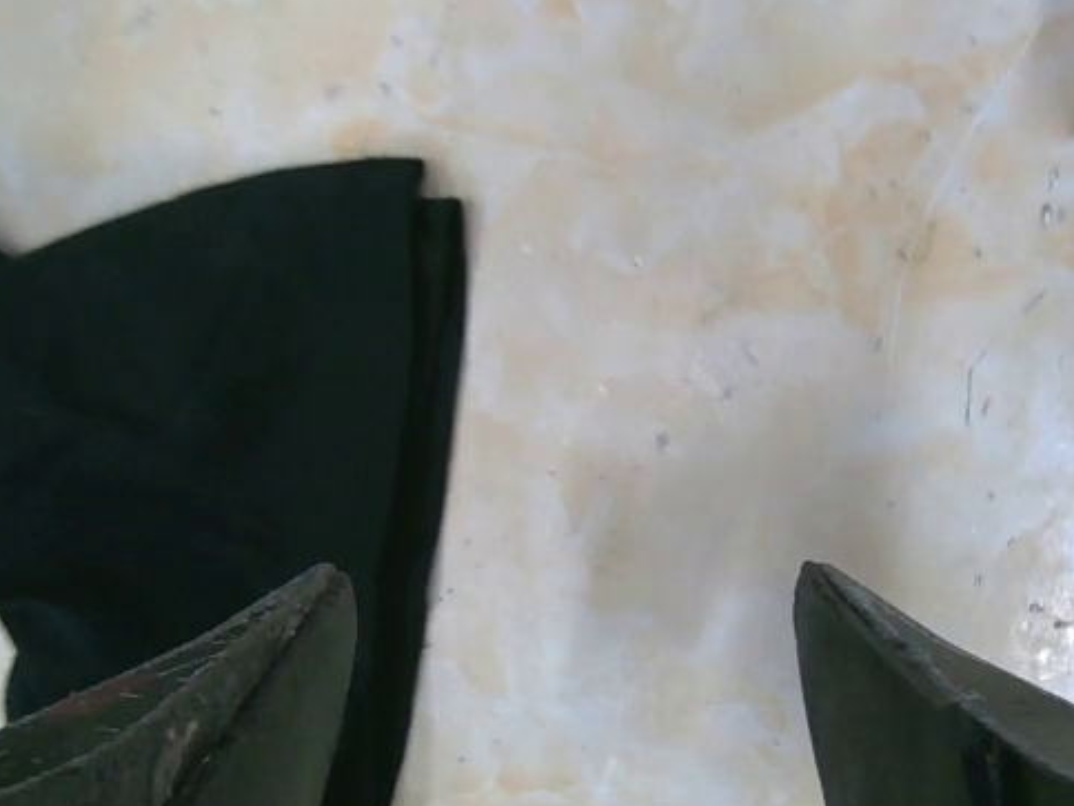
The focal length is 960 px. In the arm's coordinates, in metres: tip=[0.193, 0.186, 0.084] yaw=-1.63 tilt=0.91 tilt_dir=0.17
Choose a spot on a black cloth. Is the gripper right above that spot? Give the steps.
Black cloth: pixel (72, 434)
Spot straight below the gripper: (668, 542)
Gap right in the image ≈ -0.150 m
Gap up in the image ≈ 0.024 m
Image right, in the arm's axes = (cos(yaw), sin(yaw)) = (cos(-1.63), sin(-1.63)) = (-0.059, -0.998)
Image up, in the arm's axes = (-sin(yaw), cos(yaw)) = (0.998, -0.059)
Move = gap right × image right + gap up × image up = -0.150 × (-0.059, -0.998) + 0.024 × (0.998, -0.059) = (0.033, 0.148) m
New position = tip + move = (0.193, 0.186) + (0.033, 0.148) = (0.226, 0.334) m
Length of the move = √(0.033² + 0.148²) = 0.152 m
Lined up (within 0.02 m)? 0.152 ≥ 0.02, so no
